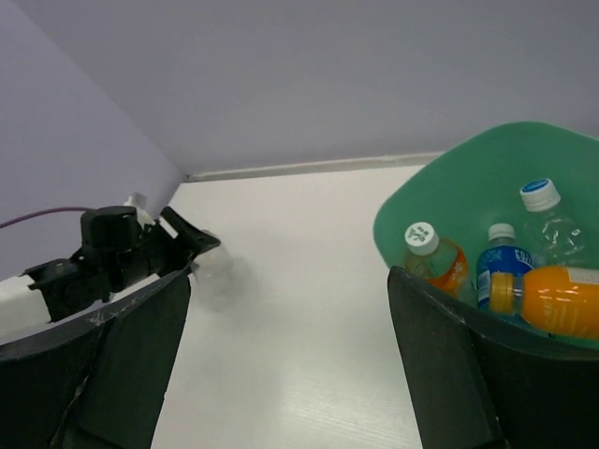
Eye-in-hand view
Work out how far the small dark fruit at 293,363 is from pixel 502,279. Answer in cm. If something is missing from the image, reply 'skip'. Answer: skip
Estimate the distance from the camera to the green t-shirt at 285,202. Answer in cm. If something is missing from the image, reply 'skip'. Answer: skip
